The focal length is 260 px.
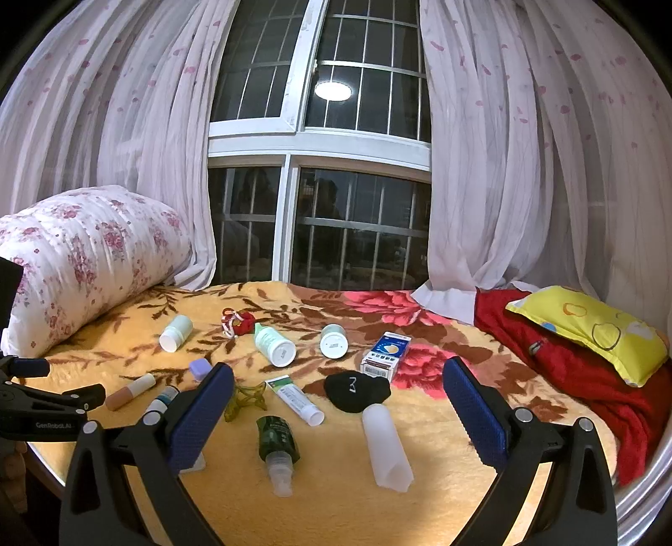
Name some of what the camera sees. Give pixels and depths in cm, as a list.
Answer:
- white tube (385, 445): 19.6 cm

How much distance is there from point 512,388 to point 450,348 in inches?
6.50

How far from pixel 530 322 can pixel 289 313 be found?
0.56 metres

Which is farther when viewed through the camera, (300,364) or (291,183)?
(291,183)

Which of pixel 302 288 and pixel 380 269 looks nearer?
pixel 302 288

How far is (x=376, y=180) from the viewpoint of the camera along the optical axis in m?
0.80

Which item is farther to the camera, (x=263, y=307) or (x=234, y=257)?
(x=234, y=257)

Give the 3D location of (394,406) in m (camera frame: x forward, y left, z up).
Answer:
(0.322, -0.075, -0.156)

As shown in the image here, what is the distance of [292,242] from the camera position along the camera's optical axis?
730 mm

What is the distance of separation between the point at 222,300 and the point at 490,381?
0.63 m

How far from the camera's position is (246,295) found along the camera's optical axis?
672mm

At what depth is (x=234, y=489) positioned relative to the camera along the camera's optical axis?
5.70 inches

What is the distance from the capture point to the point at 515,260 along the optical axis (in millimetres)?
650

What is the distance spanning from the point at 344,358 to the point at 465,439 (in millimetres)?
248

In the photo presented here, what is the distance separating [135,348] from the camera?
0.33 metres

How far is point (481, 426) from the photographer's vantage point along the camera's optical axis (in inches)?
2.70

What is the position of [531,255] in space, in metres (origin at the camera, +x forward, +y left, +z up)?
(0.632, -0.597, 0.113)

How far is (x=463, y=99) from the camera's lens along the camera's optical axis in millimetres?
509
